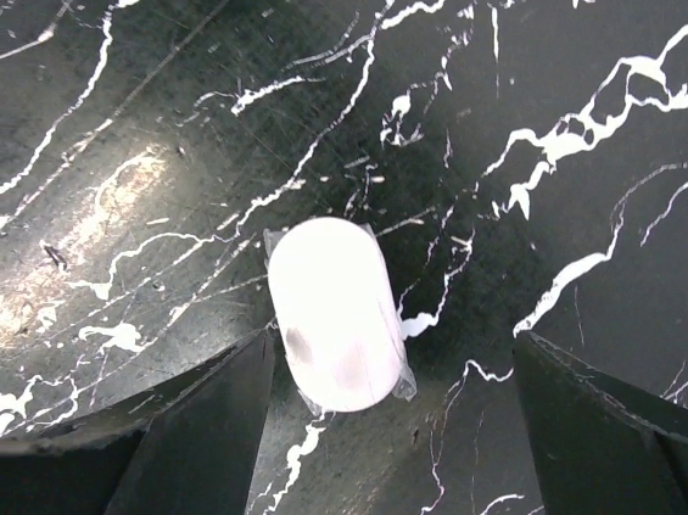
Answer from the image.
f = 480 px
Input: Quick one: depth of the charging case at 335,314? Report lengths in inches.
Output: I'd estimate 6.1 inches.
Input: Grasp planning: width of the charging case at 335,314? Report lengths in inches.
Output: 1.5 inches, roughly.
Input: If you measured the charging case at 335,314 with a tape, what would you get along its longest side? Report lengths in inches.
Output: It's about 2.6 inches long.
